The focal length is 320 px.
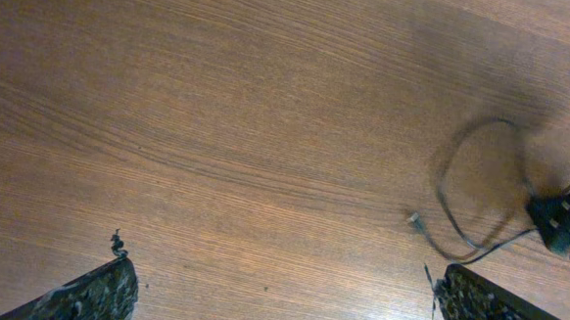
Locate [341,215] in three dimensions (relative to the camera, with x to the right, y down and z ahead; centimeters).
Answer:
(6.2, 6.2, 34.9)

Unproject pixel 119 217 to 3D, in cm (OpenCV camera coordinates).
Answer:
(-16.9, 6.0, 33.0)

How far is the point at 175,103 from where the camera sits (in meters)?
0.342

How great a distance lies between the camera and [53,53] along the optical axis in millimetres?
335

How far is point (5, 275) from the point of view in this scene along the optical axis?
0.318 metres

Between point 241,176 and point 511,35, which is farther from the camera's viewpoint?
point 511,35

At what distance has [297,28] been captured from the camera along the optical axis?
1.176ft

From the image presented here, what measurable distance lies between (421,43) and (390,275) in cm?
27.1

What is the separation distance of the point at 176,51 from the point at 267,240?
0.225 meters

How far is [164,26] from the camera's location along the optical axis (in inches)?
13.64

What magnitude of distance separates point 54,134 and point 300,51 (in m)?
0.271

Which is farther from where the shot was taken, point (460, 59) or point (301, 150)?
point (460, 59)

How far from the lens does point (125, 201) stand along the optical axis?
0.331 metres

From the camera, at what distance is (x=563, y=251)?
29.5 centimetres

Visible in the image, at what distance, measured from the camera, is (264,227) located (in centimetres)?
34.1

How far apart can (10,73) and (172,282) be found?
26.8cm

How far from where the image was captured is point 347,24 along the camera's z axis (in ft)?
1.192

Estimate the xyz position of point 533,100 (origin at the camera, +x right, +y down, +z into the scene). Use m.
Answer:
(0.305, -0.073, 0.378)

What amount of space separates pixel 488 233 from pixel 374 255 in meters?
0.141

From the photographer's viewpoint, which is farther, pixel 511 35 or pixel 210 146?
pixel 511 35

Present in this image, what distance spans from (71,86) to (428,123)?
389mm
